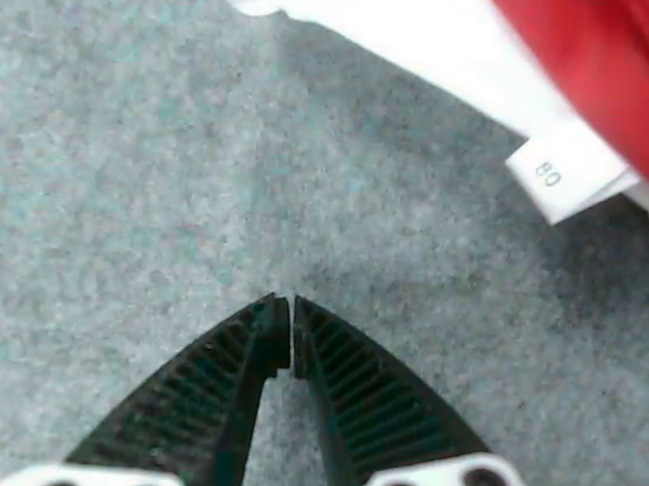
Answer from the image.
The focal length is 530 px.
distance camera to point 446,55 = 3.9 inches
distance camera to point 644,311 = 5.4 inches
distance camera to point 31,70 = 5.4 inches
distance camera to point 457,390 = 5.3 inches
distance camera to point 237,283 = 5.3 inches
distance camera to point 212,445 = 3.4 inches
